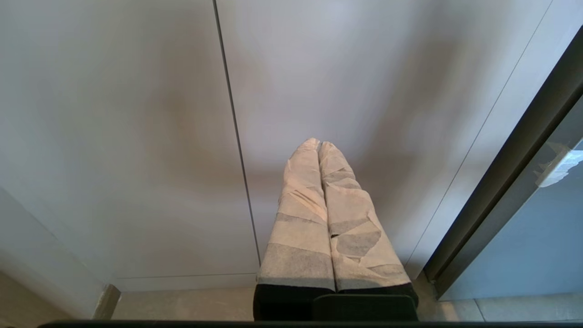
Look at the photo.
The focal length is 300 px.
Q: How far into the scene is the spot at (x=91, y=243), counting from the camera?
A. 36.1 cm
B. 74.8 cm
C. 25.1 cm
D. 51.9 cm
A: B
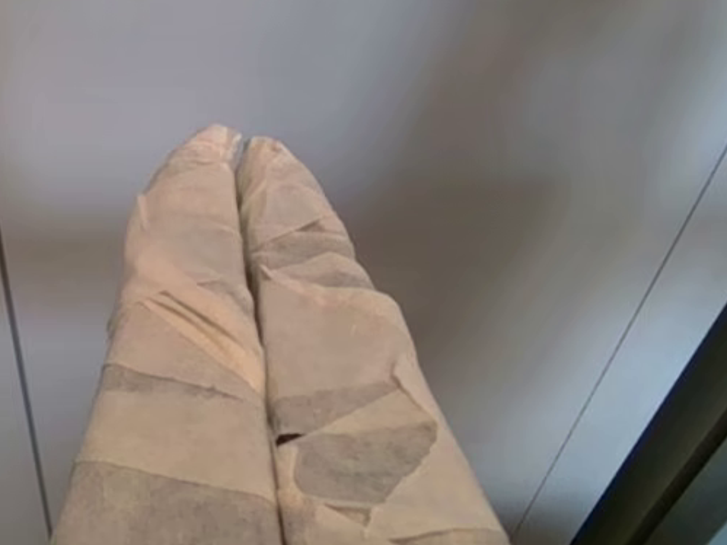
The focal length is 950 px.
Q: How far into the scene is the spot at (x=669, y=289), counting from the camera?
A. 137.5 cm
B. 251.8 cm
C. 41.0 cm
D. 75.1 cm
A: D
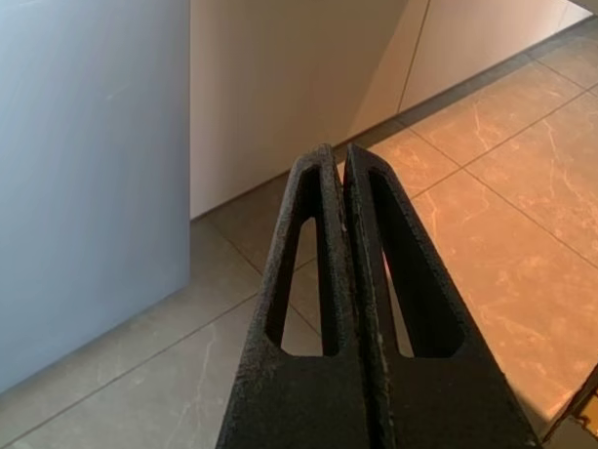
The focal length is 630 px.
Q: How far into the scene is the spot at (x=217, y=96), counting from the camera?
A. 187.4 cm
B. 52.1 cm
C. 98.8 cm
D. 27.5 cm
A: C
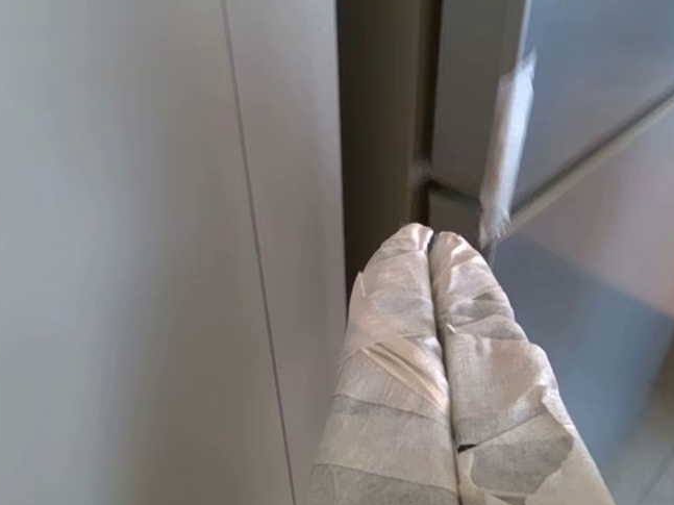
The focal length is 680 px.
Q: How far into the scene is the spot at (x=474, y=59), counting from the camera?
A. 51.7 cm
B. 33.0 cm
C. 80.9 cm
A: B
